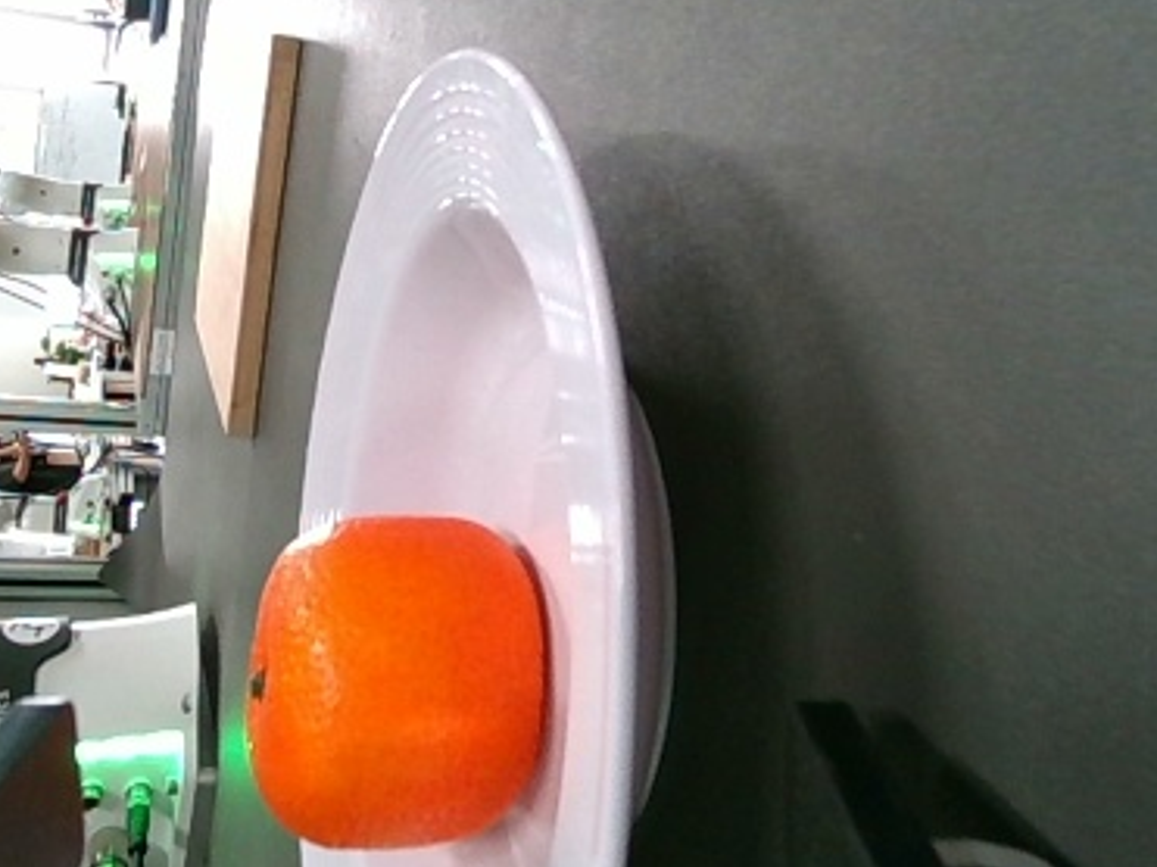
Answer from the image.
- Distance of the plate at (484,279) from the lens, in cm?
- 27.0 cm.
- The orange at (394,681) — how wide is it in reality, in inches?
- 2.4 in.
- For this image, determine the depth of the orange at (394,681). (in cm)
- 23.1 cm.
